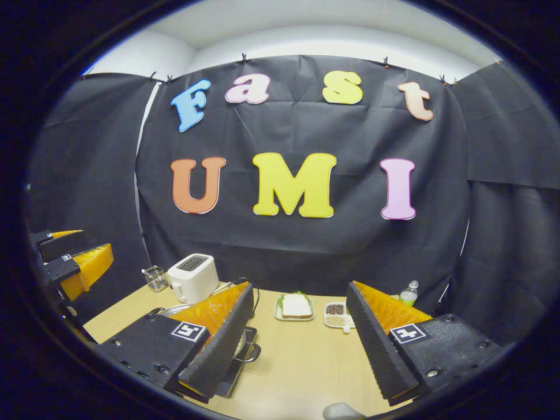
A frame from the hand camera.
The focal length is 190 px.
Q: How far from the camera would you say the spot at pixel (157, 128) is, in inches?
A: 30.5 inches, roughly.
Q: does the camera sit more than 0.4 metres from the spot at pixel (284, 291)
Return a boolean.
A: True
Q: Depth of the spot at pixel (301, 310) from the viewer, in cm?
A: That's 57.5 centimetres.
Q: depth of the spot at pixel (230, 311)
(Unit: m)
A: The camera is 0.100 metres from the spot at pixel (230, 311).
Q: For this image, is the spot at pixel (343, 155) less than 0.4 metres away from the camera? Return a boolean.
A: False
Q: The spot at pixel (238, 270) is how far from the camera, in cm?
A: About 87.6 centimetres from the camera.
